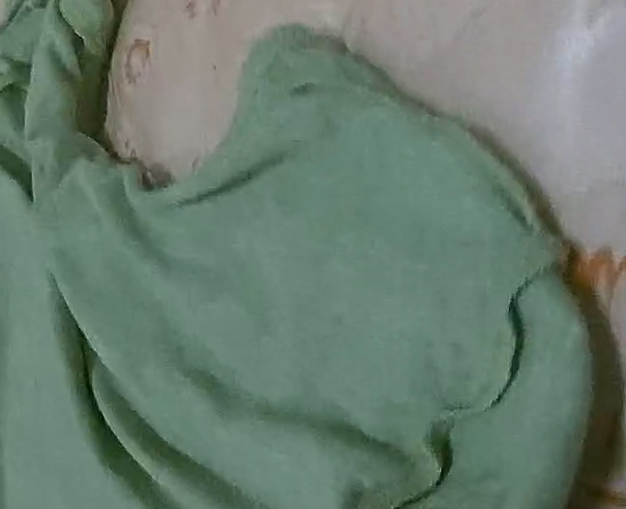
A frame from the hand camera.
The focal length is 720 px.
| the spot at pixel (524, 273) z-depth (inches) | 4.9 |
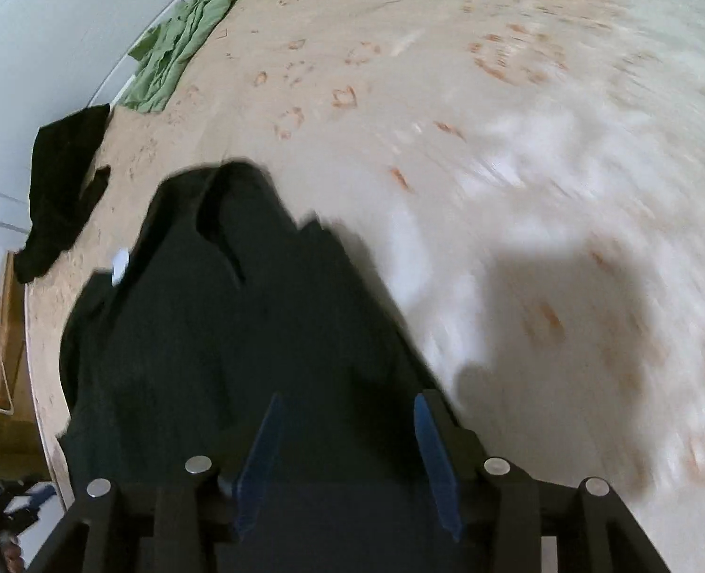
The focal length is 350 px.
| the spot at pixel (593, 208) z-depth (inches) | 6.0 |
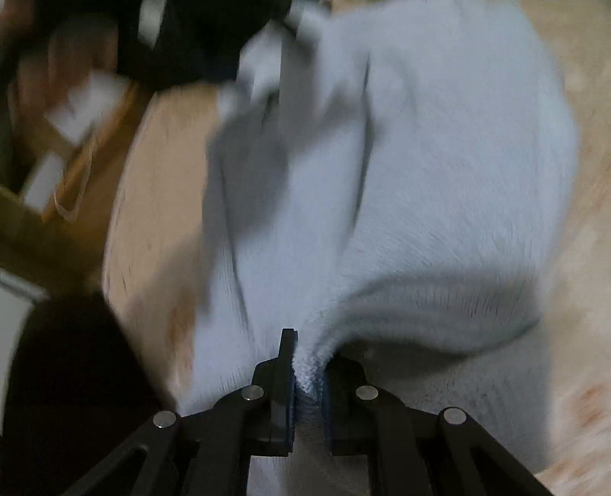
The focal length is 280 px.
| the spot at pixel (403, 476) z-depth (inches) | 1.5 |
